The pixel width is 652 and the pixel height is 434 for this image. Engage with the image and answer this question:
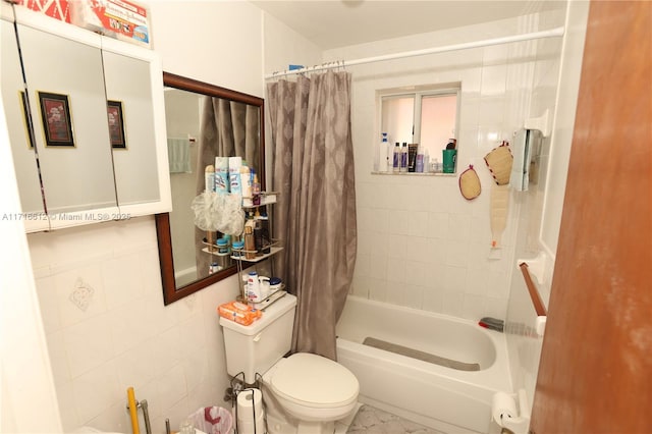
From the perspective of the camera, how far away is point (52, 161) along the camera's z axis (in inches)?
37.4

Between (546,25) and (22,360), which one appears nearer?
(22,360)

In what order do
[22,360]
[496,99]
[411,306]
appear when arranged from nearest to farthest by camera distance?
[22,360] → [496,99] → [411,306]

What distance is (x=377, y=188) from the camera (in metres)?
2.44

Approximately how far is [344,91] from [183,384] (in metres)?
1.72

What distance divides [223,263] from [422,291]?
1551 mm

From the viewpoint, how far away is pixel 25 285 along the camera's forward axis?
0.52m

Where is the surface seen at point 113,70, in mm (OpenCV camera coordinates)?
(-746, -513, 1071)

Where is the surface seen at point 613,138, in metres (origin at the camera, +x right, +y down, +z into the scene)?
(0.44, -0.12, 0.46)

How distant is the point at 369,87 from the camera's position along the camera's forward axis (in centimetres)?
236

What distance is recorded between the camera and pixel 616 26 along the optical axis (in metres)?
0.48

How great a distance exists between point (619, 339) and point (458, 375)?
4.93ft

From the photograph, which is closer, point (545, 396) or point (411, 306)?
point (545, 396)

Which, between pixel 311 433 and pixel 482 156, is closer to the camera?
pixel 311 433

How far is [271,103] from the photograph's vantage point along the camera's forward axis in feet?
6.14

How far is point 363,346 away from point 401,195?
1138mm

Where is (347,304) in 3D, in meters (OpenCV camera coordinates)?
(0.19, 0.75, 2.64)

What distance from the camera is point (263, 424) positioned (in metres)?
1.58

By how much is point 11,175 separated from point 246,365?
1.38 m

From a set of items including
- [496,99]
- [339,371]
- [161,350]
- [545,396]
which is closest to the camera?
[545,396]

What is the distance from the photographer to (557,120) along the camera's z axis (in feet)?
3.51

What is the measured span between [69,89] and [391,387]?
2.06m

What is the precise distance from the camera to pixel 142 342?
1288 mm
